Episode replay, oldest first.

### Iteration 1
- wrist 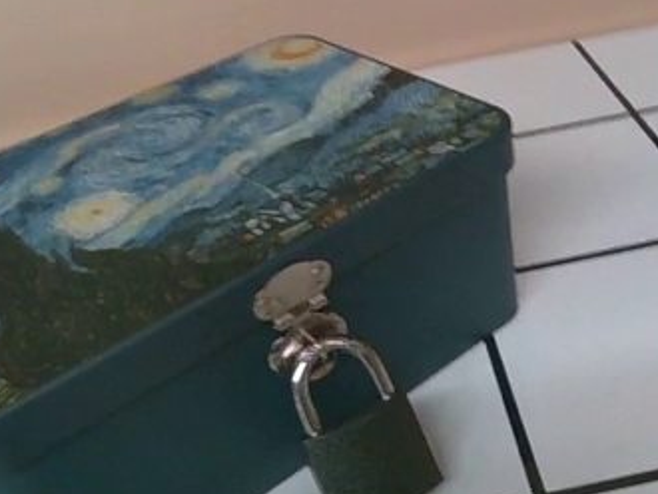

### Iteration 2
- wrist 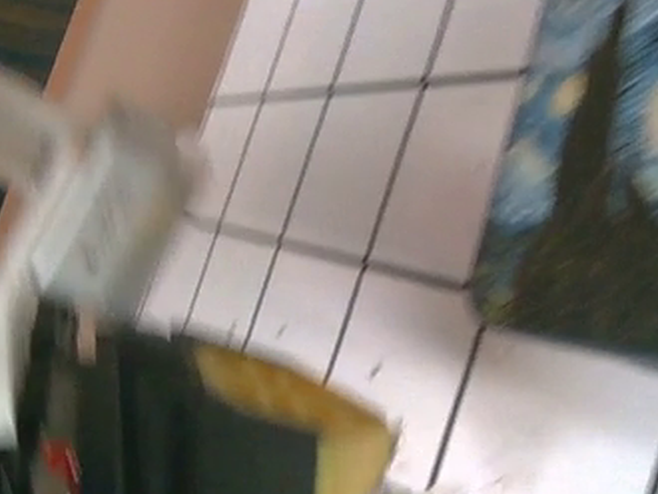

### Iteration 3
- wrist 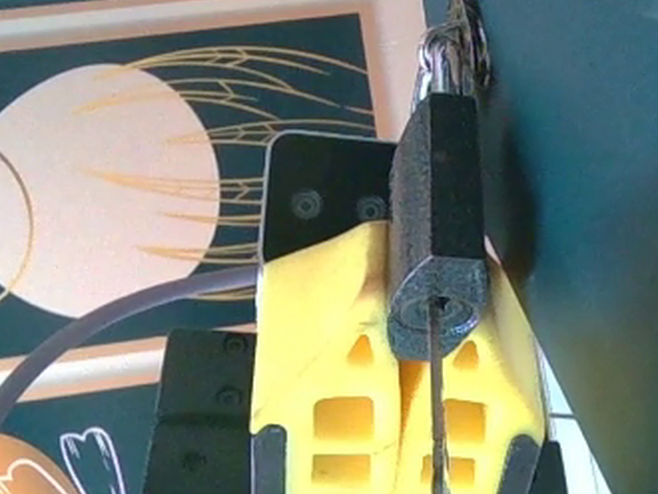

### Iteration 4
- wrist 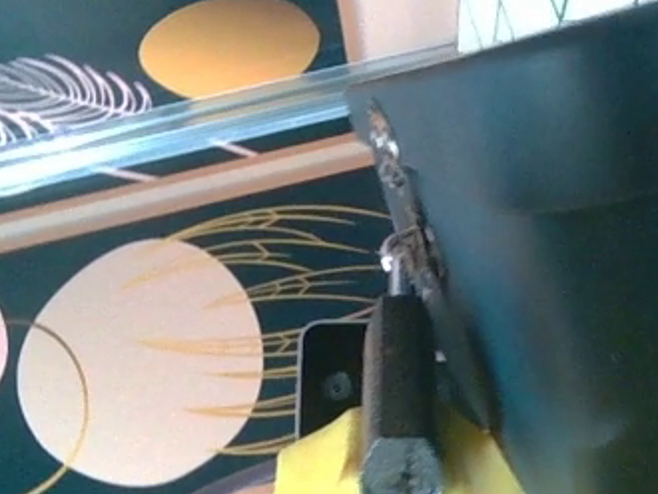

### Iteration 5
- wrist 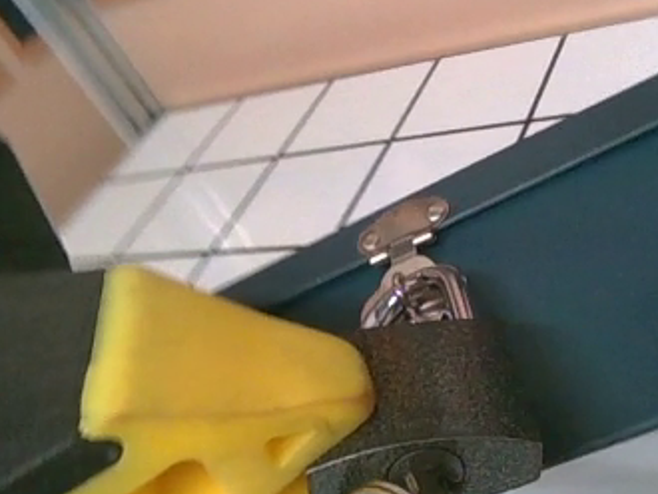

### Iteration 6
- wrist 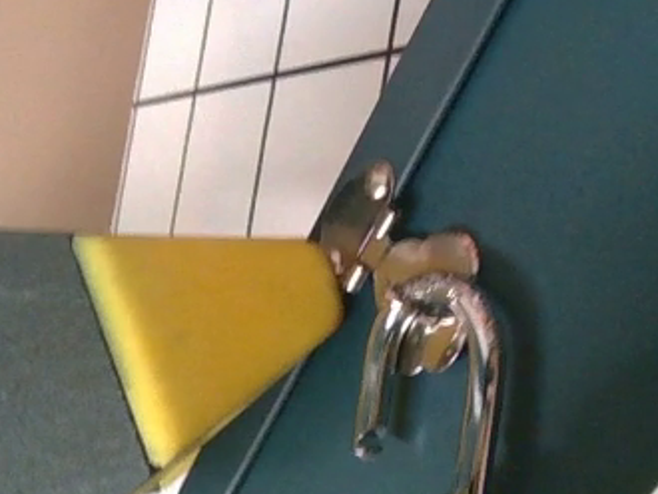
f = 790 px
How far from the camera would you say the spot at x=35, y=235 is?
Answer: 11.3 centimetres
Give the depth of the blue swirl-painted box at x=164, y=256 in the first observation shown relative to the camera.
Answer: 20.6 centimetres
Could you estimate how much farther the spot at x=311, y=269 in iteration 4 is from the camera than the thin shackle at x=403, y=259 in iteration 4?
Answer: 68.9 centimetres
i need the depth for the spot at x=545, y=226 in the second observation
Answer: 20.3 centimetres
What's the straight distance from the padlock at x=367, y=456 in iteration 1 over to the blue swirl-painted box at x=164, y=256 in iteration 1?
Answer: 7.4 centimetres
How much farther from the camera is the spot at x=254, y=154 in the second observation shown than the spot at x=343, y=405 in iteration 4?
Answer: 33.3 centimetres
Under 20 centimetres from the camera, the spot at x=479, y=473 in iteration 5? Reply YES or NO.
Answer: YES
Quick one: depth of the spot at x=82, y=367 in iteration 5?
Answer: 9.4 centimetres
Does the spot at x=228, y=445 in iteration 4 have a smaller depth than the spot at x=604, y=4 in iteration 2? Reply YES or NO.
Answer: NO
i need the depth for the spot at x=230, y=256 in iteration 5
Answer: 51.8 centimetres
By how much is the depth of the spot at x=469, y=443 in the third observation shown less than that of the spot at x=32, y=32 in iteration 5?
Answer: 61.8 centimetres
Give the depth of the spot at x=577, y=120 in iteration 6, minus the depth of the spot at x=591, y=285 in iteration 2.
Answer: -8.3 centimetres
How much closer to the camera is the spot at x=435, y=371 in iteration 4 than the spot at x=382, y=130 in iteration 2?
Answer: 30.9 centimetres
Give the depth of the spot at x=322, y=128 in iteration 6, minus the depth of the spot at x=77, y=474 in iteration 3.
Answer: -36.3 centimetres
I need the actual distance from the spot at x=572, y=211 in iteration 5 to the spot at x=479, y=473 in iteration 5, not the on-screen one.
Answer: 6.1 centimetres
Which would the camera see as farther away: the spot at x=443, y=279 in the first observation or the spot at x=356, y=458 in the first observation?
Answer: The spot at x=443, y=279 in the first observation
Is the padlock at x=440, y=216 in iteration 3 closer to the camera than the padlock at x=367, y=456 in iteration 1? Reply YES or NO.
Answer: YES
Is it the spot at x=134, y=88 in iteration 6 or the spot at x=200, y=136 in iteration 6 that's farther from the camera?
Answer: The spot at x=134, y=88 in iteration 6
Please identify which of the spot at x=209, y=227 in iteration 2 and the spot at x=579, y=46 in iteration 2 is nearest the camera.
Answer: The spot at x=579, y=46 in iteration 2
